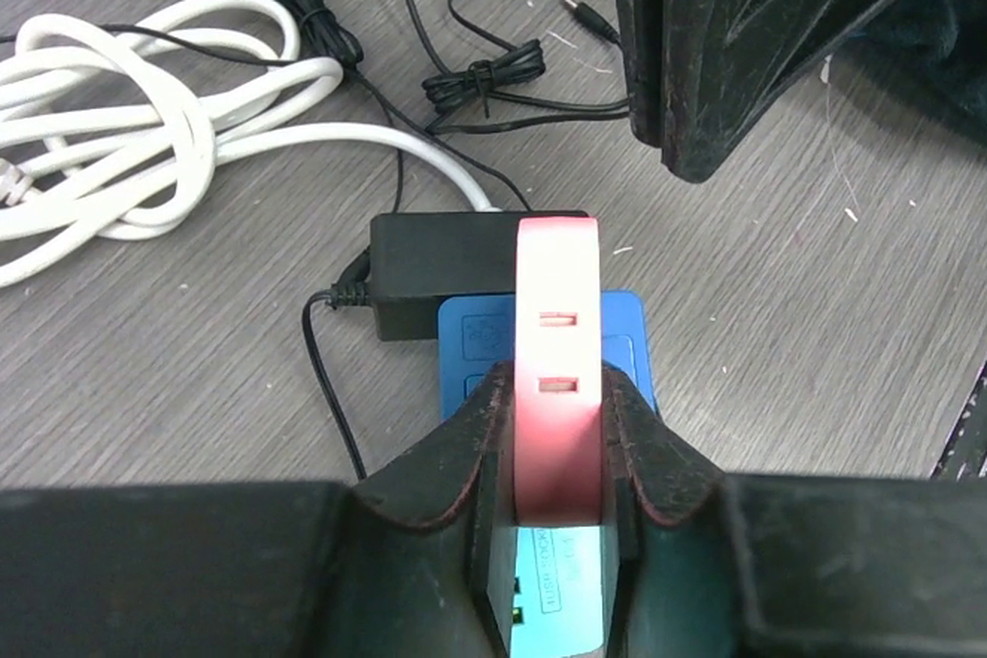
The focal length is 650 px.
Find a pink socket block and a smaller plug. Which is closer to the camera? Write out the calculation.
Pink socket block: at (556, 246), depth ≈ 12.9 cm
Smaller plug: at (583, 12), depth ≈ 32.0 cm
Comparison: 12.9 < 32.0
Closer to the camera: pink socket block
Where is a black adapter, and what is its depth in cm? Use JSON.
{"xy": [443, 254], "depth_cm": 19.9}
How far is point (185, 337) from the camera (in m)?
0.25
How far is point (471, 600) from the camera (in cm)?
6.9
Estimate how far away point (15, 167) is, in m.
0.23
